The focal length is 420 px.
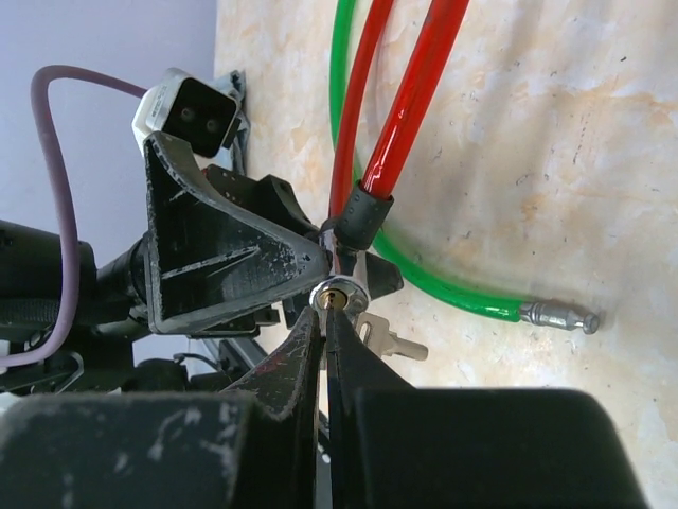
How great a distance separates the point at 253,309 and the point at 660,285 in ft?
0.519

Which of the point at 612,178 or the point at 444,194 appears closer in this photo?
the point at 612,178

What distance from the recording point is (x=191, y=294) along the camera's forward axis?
0.181m

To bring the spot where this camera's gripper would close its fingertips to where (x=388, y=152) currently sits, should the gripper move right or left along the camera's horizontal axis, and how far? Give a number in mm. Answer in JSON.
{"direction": "right", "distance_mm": 21}

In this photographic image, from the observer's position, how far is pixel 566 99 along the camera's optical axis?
0.185 metres

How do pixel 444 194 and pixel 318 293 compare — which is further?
pixel 444 194

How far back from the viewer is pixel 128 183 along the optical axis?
683mm

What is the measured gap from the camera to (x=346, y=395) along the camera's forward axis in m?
0.073

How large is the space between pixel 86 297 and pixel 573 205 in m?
0.263

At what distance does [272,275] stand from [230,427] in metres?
0.134

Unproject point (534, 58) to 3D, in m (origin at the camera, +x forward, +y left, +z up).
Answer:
(0.197, -0.094, 0.095)

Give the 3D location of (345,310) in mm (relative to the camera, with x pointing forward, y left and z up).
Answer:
(161, -3, -20)

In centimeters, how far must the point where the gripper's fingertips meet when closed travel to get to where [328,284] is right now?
1.5

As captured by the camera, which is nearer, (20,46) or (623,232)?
(623,232)

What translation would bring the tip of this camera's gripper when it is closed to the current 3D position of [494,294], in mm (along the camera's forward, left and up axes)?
(70, -86, 1)

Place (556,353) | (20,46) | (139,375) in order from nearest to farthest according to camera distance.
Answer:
(556,353) → (139,375) → (20,46)

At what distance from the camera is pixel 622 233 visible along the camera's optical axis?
0.545 feet

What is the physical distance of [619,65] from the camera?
16.6 cm

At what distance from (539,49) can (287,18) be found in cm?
31.1

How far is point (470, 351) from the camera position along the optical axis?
9.15 inches

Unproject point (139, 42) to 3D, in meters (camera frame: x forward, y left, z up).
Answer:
(0.643, 0.312, 0.337)

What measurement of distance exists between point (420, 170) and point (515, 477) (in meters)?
0.248

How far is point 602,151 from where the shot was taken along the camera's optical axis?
17.2 cm

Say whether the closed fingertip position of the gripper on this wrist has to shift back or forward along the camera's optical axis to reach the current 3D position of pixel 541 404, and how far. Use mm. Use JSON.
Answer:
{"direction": "back", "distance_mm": 115}

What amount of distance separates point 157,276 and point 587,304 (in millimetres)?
188

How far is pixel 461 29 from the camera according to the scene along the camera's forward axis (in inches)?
9.20

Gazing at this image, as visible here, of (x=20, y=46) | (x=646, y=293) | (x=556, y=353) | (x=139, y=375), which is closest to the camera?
(x=646, y=293)
